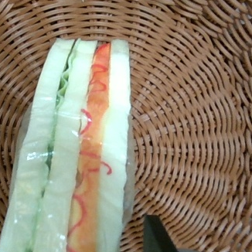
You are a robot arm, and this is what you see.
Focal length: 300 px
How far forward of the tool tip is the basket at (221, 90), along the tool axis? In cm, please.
The forward distance from the fingertips along the gripper's axis to the basket at (221, 90) is 6 cm.

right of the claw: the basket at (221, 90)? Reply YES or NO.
YES.

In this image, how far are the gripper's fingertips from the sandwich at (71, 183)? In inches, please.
The distance from the fingertips to the sandwich at (71, 183) is 2 in.

